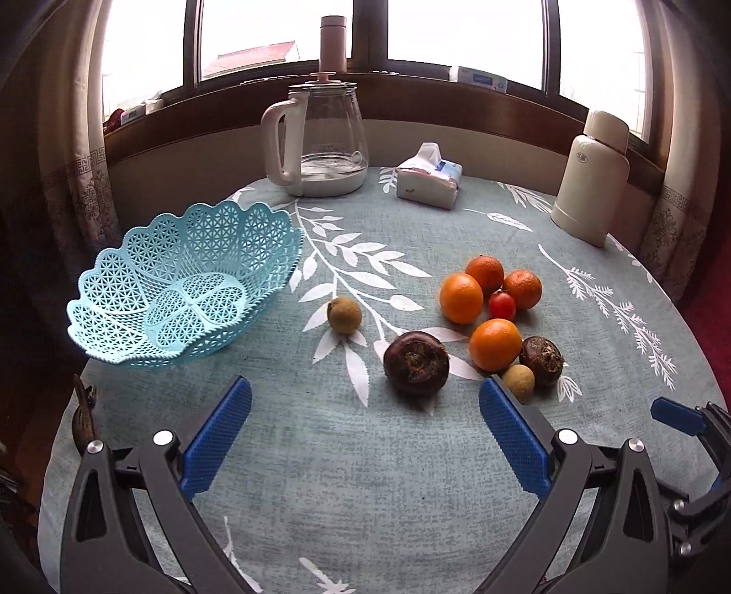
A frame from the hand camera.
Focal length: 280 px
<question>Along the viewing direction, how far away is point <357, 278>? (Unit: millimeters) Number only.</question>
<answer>267</answer>
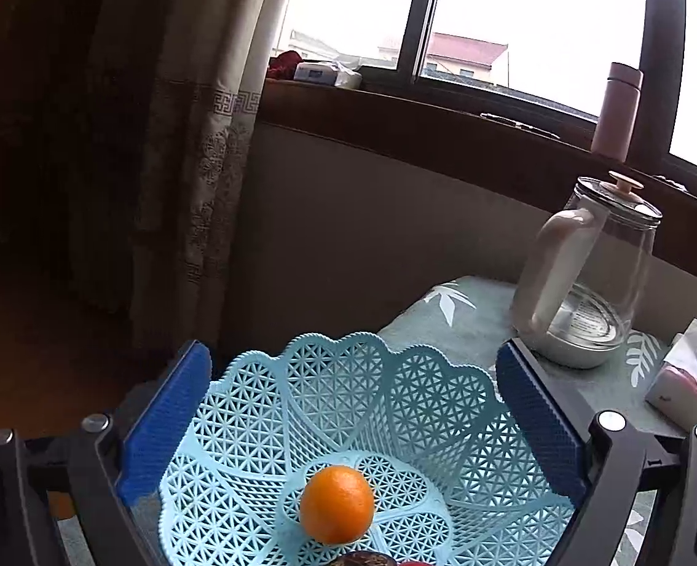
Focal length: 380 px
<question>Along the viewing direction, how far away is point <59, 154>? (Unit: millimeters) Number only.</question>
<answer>1081</answer>
